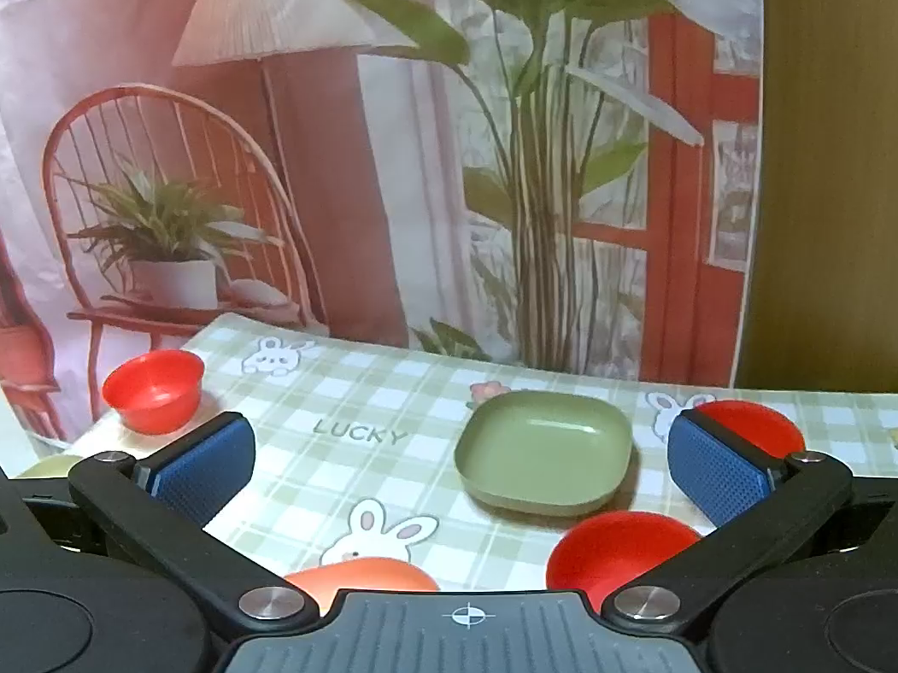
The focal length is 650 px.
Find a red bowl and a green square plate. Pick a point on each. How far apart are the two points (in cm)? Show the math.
Red bowl: at (155, 388), depth ≈ 66.7 cm
Green square plate: at (549, 453), depth ≈ 58.4 cm
Difference across the image ≈ 43.0 cm
Depth difference = 66.7 - 58.4 = 8.3 cm
Straight-line distance = sqrt(difference across the image^2 + depth difference^2) = sqrt(43.0^2 + 8.3^2) = 43.8 cm
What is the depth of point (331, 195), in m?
0.750
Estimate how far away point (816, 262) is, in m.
0.656
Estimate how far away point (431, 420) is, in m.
0.649
